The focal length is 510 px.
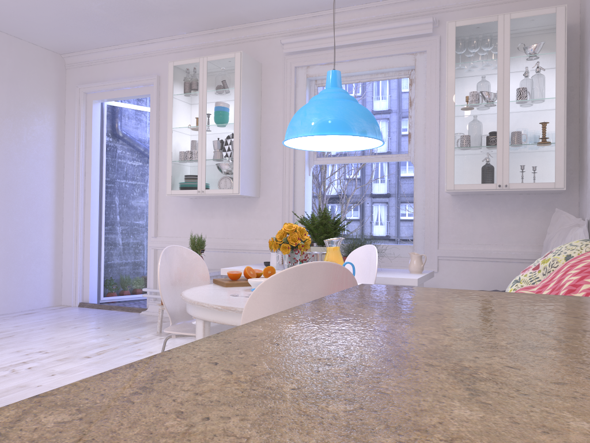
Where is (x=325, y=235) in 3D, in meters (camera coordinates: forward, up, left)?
(4.03, -0.11, -0.24)

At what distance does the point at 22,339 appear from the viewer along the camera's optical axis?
13.7 ft

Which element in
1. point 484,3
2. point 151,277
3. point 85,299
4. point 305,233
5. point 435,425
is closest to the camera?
point 435,425

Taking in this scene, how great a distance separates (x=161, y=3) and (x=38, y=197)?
2.63 meters

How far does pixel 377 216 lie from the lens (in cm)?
793

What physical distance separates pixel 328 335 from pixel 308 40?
15.0 ft

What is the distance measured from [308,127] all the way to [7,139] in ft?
13.6

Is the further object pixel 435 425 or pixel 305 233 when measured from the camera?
pixel 305 233

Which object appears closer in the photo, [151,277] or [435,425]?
[435,425]

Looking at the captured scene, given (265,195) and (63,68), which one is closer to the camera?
(265,195)

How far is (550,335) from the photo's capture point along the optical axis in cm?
49

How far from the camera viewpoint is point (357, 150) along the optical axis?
3.07 m

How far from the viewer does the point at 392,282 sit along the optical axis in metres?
3.44

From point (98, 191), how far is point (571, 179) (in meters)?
4.94

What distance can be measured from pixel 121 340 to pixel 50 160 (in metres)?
2.73

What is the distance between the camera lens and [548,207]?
3.98 m

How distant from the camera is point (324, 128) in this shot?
102 inches

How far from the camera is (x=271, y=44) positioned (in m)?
4.97

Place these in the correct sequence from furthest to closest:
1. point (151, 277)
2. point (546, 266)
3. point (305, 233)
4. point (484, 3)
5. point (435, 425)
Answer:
1. point (151, 277)
2. point (484, 3)
3. point (305, 233)
4. point (546, 266)
5. point (435, 425)

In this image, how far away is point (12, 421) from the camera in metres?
0.26

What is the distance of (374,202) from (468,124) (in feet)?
13.5

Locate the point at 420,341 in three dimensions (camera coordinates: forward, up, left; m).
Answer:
(0.46, -0.11, -0.11)

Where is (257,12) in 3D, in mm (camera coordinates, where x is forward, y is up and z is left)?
(4730, 1933, 344)
